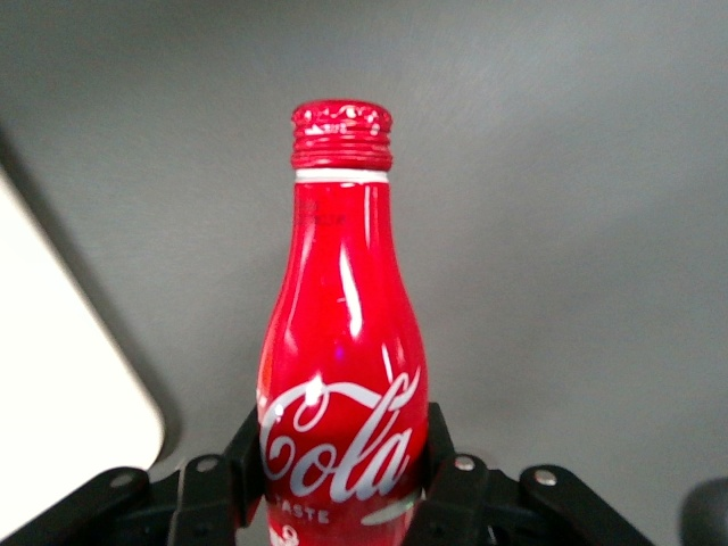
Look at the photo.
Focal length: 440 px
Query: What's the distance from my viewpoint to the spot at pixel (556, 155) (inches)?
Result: 11.0 in
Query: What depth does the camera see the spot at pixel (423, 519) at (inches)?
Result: 3.1 in
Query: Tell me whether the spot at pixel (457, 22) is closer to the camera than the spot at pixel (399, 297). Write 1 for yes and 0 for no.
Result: 0
